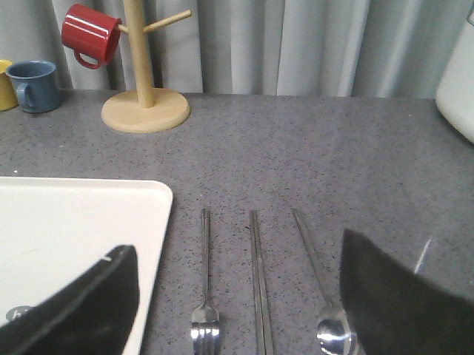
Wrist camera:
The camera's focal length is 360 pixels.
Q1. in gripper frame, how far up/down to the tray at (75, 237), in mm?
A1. down by 142 millimetres

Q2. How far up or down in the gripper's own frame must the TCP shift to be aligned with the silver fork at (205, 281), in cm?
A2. down by 16.2 centimetres

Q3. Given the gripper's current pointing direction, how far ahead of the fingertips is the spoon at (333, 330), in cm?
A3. 16.0 centimetres

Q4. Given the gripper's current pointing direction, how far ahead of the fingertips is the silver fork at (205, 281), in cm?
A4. 20.4 centimetres

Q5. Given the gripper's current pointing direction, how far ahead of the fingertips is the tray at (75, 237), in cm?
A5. 25.5 centimetres

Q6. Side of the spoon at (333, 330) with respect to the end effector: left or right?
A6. right

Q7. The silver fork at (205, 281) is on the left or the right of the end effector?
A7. left

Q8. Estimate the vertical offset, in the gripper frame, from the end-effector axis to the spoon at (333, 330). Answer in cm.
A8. down by 18.0 centimetres

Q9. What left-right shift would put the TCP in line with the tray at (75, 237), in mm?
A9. left by 182 millimetres

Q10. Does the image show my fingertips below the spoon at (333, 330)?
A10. no

